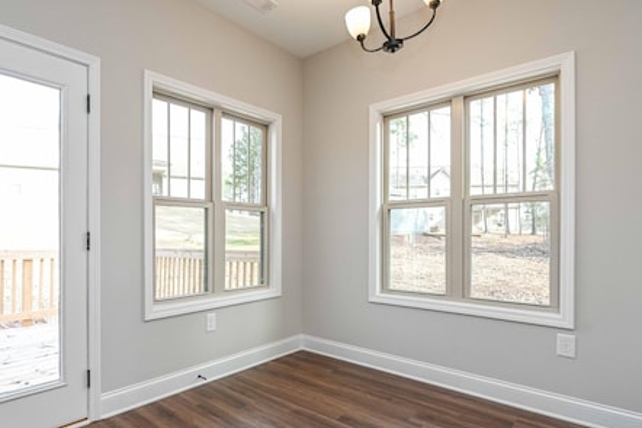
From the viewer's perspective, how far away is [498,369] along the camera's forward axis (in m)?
2.85

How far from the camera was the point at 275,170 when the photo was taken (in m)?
3.64

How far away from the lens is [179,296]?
9.20ft

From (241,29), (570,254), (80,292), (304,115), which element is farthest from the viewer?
(304,115)

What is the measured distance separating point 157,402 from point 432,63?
334cm

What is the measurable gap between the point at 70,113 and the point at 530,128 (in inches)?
123

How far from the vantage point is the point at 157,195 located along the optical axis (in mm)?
2698

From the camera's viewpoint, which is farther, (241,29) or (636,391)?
(241,29)

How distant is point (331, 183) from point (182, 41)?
1819 millimetres

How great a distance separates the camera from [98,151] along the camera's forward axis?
2208mm

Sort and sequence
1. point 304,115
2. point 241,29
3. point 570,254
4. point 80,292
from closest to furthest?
point 80,292, point 570,254, point 241,29, point 304,115

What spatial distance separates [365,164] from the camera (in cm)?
352

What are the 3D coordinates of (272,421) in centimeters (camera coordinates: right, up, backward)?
(-33, -134, -231)

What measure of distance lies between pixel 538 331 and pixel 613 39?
1880 millimetres

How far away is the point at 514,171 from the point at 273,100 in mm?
2132

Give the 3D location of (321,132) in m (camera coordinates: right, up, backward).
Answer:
(-0.03, 0.81, -3.82)

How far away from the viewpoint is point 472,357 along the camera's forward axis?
9.67ft

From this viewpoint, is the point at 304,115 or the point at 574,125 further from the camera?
the point at 304,115

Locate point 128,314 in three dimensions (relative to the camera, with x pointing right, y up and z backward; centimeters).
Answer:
(-133, -69, -236)

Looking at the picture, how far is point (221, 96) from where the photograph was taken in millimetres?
3079

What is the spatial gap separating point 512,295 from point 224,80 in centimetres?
282

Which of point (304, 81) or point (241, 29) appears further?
point (304, 81)

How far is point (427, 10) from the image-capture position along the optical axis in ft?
10.6
